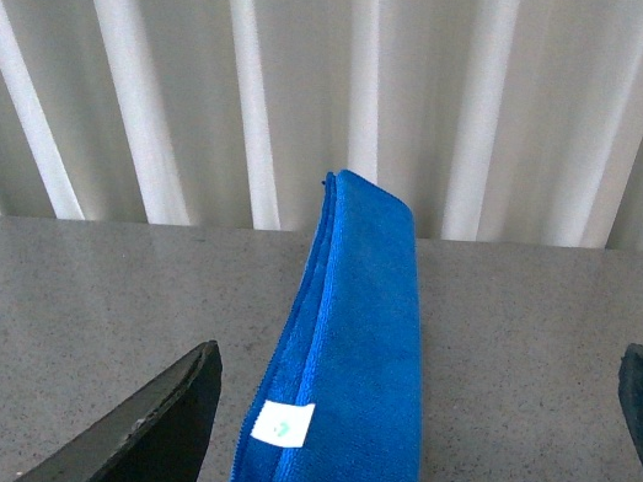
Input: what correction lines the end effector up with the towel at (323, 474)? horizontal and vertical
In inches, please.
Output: 1.3 to the left, 5.7 down
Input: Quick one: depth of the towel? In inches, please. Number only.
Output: 9.6
